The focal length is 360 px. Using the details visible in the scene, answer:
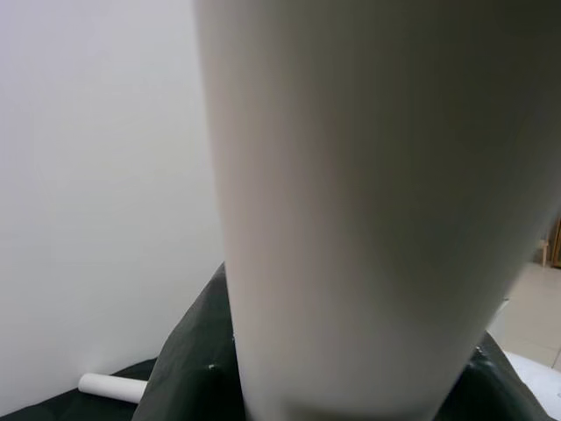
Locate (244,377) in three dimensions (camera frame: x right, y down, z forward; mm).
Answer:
(-8, 31, 64)

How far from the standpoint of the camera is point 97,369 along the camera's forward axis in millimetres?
524

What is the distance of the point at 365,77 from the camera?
43 millimetres

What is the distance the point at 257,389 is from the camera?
6.4 centimetres

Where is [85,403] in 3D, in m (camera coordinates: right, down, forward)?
(-0.280, 0.266, 0.476)

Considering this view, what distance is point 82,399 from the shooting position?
1.586 feet

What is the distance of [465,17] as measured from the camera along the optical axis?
0.127 feet

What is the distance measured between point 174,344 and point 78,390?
571mm

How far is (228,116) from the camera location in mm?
54

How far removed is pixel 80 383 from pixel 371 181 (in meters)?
0.604

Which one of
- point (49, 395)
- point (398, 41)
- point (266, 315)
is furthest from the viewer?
point (49, 395)

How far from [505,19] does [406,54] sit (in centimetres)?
1.1

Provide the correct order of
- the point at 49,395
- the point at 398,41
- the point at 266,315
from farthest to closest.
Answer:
1. the point at 49,395
2. the point at 266,315
3. the point at 398,41

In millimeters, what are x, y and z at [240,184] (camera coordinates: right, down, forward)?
(-8, -4, 57)

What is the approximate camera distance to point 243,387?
0.212 feet

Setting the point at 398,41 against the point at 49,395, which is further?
the point at 49,395

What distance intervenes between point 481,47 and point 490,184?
0.057 feet

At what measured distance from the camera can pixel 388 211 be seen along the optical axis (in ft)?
0.159

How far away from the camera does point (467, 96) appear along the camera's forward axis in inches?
1.66

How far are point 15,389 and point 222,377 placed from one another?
57.0 centimetres

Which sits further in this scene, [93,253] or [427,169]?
[93,253]

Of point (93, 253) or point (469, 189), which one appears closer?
point (469, 189)

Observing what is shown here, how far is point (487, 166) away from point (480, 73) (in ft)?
0.039
